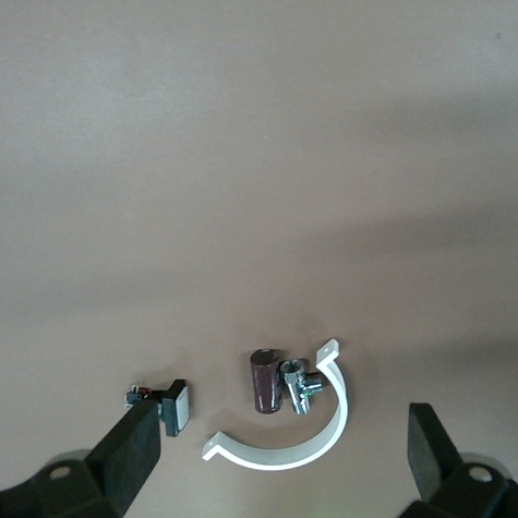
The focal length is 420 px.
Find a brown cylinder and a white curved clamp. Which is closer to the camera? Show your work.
Brown cylinder: at (266, 359), depth ≈ 42.3 cm
White curved clamp: at (244, 455), depth ≈ 47.0 cm
Depths: 42.3 < 47.0
Answer: brown cylinder
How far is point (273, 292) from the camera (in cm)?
41.5
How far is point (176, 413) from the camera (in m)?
0.433
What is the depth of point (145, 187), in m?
0.375
